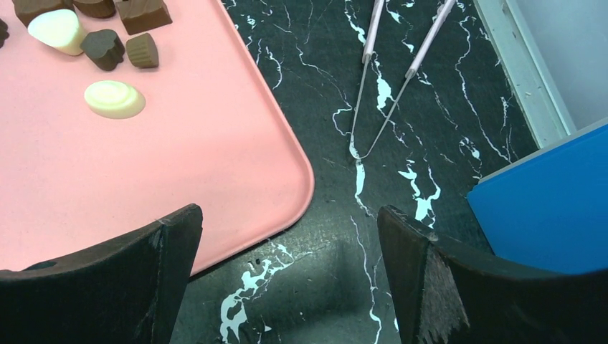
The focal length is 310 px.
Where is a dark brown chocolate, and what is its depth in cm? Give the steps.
Pixel: (102, 46)
Edge pixels: (92, 60), (117, 35)
Size in pixels = √((117 − 92)² + (60 − 35)²) = 35 px
Actual size ≈ 2.6 cm
Depth = focal length × actual size ÷ size in pixels = 310 × 2.6 ÷ 35 = 23.0 cm
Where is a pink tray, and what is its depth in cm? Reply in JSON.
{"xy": [100, 173], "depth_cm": 20.8}
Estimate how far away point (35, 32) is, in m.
0.22
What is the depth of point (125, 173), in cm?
20.9
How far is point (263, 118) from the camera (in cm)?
23.0
